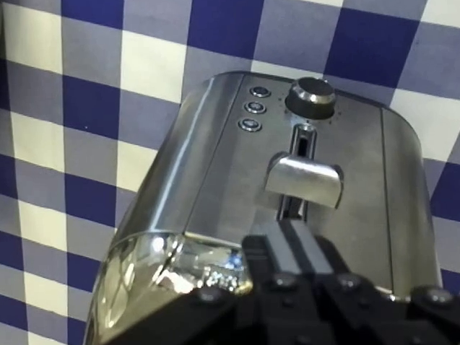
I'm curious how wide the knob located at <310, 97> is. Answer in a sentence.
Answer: I'd say 25mm.
